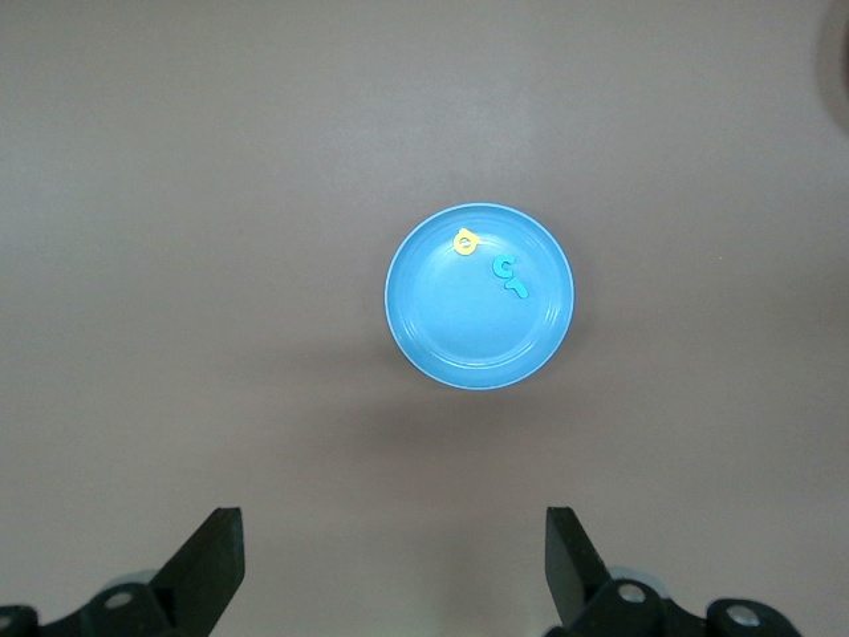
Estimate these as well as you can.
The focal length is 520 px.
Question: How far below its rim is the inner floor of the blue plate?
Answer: 19 mm.

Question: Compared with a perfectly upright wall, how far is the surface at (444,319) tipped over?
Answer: 87°.

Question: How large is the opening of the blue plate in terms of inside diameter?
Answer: 185 mm.

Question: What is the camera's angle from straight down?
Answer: 10°.

